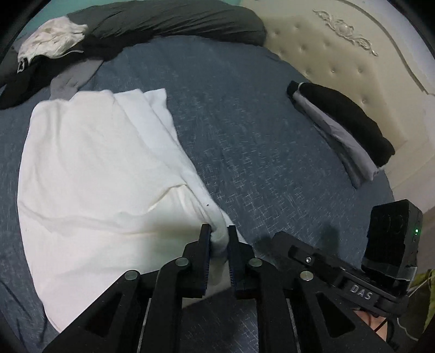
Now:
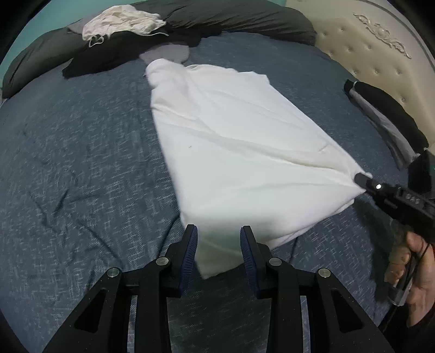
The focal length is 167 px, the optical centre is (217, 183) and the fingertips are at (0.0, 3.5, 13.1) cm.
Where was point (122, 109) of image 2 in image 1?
[15, 161]
